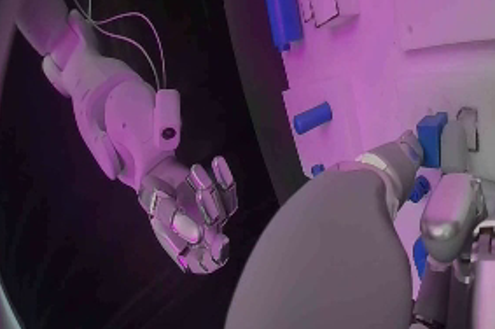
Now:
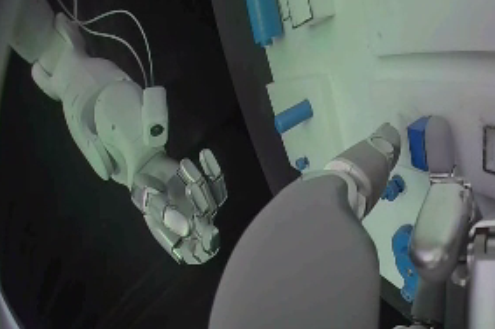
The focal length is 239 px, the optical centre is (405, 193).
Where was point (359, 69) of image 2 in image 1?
[385, 67]
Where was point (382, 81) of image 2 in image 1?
[410, 76]
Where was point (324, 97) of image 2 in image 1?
[345, 99]
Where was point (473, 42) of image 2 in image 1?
out of view
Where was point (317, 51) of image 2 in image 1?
[339, 52]
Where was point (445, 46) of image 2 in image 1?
[480, 35]
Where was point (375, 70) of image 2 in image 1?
[402, 67]
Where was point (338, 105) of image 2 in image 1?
[360, 107]
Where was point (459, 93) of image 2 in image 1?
[494, 82]
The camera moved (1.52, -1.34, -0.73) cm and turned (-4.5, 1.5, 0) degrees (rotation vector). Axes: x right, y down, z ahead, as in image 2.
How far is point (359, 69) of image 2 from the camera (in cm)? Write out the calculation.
Same point in image 1: (385, 67)
Lens distortion: too large to triangulate
Estimated depth: about 17.0 cm
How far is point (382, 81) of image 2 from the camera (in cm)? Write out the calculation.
Same point in image 1: (410, 76)
Lens distortion: too large to triangulate
Estimated depth: about 15.4 cm
